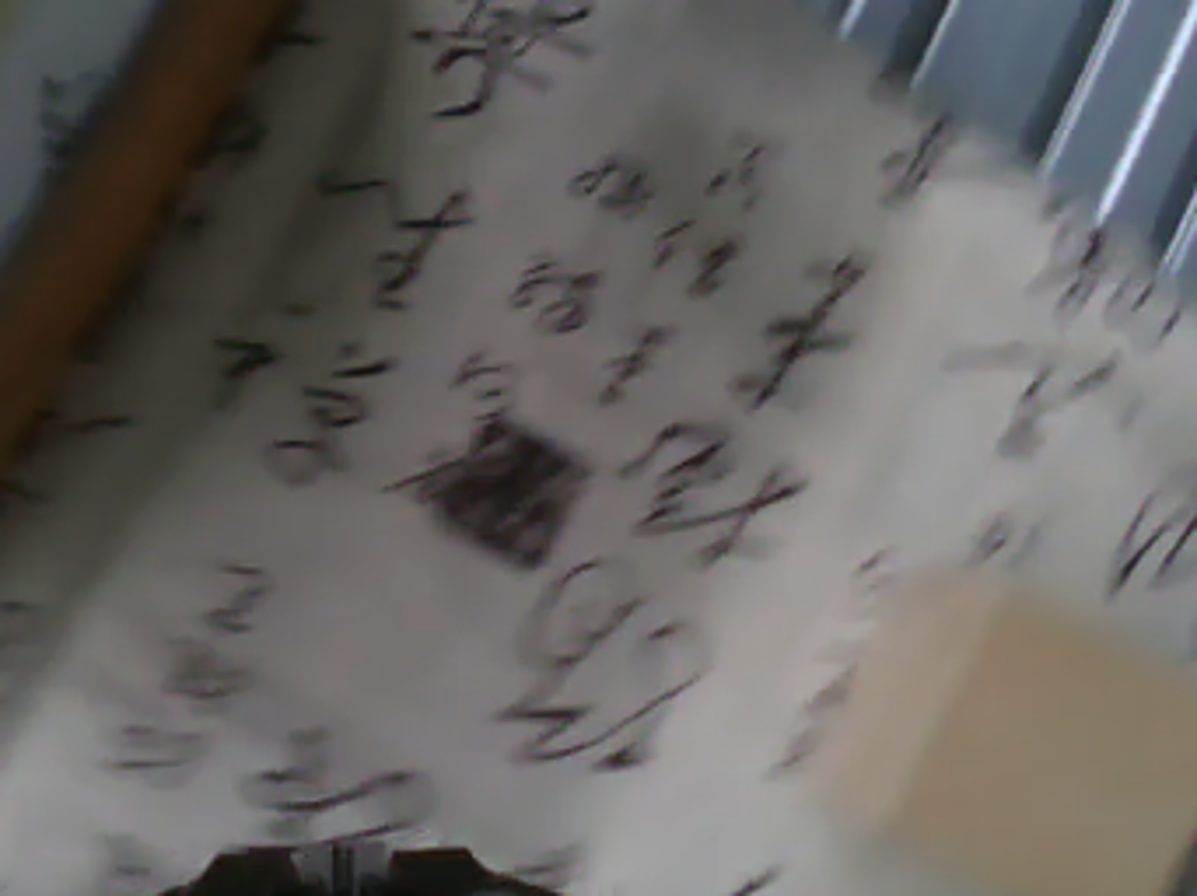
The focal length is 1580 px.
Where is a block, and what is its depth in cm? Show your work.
Pixel: (1034, 750)
Opposite edges: (960, 871), (1097, 627)
Size in pixels = √((1097 - 960)² + (871 - 627)²) = 280 px
Actual size ≈ 5.9 cm
Depth = focal length × actual size / size in pixels = 1580 × 5.9 / 280 = 33.3 cm
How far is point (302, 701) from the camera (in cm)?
38.9
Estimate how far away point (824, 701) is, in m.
0.393
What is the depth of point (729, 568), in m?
0.395
